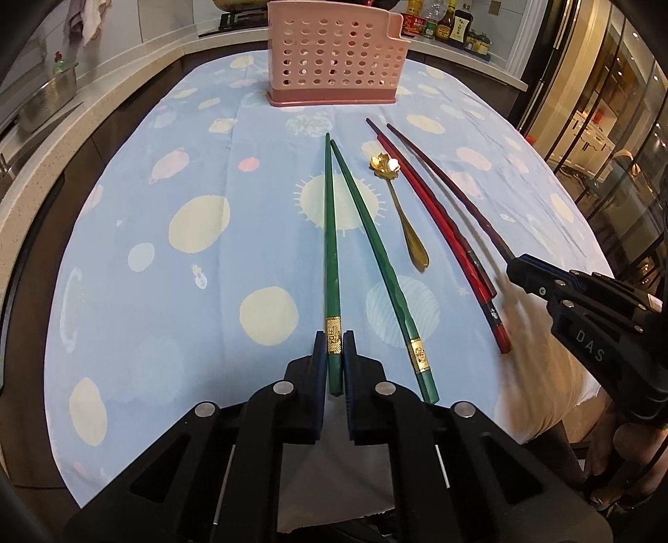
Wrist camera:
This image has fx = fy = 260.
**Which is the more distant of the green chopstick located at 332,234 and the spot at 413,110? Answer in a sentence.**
In this photo, of the green chopstick located at 332,234 and the spot at 413,110, the more distant one is the spot at 413,110.

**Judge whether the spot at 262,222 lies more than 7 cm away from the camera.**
yep

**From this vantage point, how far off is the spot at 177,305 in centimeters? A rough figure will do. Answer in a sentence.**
Measured from the camera, the spot at 177,305 is 14 cm away.

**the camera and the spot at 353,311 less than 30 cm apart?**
yep

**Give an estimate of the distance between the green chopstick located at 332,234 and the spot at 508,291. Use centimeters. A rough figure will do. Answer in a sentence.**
The straight-line distance between the green chopstick located at 332,234 and the spot at 508,291 is 14 cm.

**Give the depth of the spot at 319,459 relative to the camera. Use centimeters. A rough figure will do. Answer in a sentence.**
The distance between the lens and the spot at 319,459 is 10 cm.

